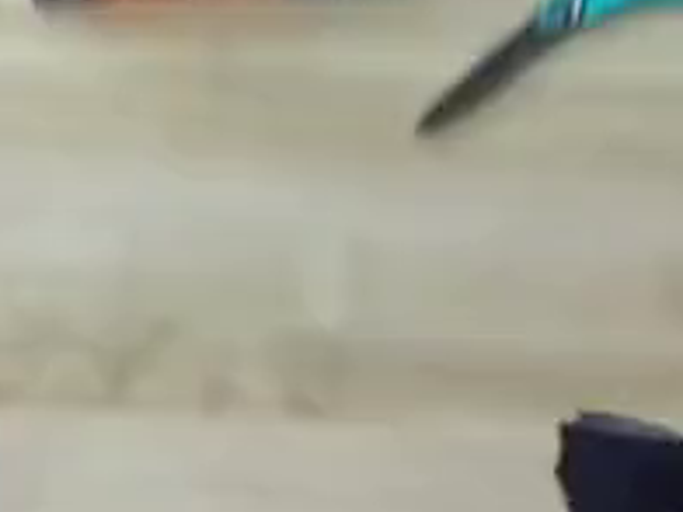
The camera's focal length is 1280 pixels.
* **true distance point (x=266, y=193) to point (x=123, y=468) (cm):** 14.1
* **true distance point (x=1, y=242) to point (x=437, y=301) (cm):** 18.3
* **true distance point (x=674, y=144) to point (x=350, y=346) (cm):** 17.6
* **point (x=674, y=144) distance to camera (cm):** 56.9
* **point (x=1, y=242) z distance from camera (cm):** 53.1
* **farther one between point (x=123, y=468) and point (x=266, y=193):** point (x=266, y=193)
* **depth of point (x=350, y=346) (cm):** 50.5
